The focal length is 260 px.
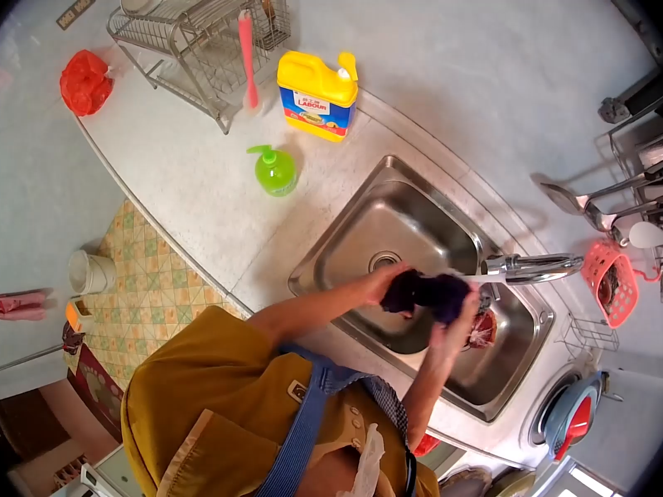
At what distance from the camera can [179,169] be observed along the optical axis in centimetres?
54.7

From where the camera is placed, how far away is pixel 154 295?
129.5 centimetres

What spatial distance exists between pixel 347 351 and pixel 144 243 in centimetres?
150.3

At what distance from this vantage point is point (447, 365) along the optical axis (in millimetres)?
349

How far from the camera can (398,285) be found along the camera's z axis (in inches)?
20.90

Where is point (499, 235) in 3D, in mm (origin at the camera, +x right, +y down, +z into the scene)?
(441, -33, 562)

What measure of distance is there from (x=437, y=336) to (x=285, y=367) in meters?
0.26

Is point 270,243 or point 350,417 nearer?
point 350,417

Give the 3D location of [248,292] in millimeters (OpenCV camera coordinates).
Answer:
(-180, 95, 529)

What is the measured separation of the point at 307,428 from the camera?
174 millimetres

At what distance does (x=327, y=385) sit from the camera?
0.26 meters

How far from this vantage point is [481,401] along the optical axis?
607 mm

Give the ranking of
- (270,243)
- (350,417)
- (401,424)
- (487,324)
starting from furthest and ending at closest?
1. (487,324)
2. (270,243)
3. (401,424)
4. (350,417)

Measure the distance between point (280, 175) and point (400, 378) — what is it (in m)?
0.52

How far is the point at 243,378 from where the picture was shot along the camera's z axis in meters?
0.19

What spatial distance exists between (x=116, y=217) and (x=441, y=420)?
2118 millimetres

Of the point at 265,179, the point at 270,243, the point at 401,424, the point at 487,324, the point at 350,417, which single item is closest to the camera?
the point at 350,417

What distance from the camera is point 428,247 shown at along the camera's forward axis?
0.75m

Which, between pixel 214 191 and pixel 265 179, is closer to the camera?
pixel 265 179

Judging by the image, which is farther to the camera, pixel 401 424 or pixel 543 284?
pixel 543 284

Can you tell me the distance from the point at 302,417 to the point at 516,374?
2.473ft

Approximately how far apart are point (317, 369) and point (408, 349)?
1.500 feet

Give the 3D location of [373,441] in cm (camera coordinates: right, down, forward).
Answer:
(4.2, 18.6, 19.1)
